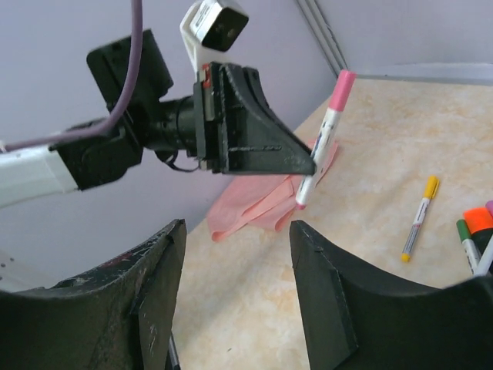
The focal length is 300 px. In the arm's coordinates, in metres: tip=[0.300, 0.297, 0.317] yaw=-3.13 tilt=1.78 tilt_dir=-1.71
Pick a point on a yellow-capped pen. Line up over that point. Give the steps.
Yellow-capped pen: pixel (420, 218)
Spot straight below the gripper: below the image
Gap right in the image ≈ 0.109 m
Gap up in the image ≈ 0.198 m
Image right, in the arm's axes = (cos(yaw), sin(yaw)) = (cos(-3.13), sin(-3.13)) = (-1.000, -0.012)
Image up, in the arm's axes = (-sin(yaw), cos(yaw)) = (0.012, -1.000)
Move = gap right * image right + gap up * image up = 0.109 * (-1.000, -0.012) + 0.198 * (0.012, -1.000) = (-0.107, -0.199) m
Goal = tip + move = (0.300, 0.297) + (-0.107, -0.199) = (0.193, 0.098) m
Length of the move = sqrt((-0.107)^2 + (-0.199)^2) = 0.226 m
Already lined up (within 0.02 m)? 0.226 >= 0.02, so no
